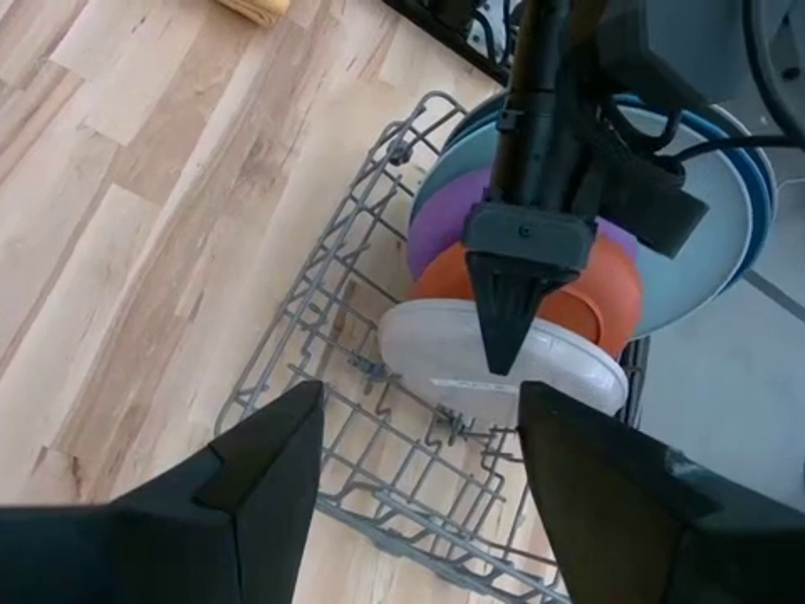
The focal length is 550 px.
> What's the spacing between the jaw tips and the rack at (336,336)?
My estimate: 0.396 meters.
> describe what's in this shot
A grey wire dish rack holds a row of colourful plates or bowls on a light wood-look surface, with a black robot arm or gripper over them and dark gripper fingers at the bottom edge.
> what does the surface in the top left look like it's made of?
It looks like wood, or a wood-look laminate, in light planks.
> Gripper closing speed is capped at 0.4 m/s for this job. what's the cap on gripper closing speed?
0.4 m/s
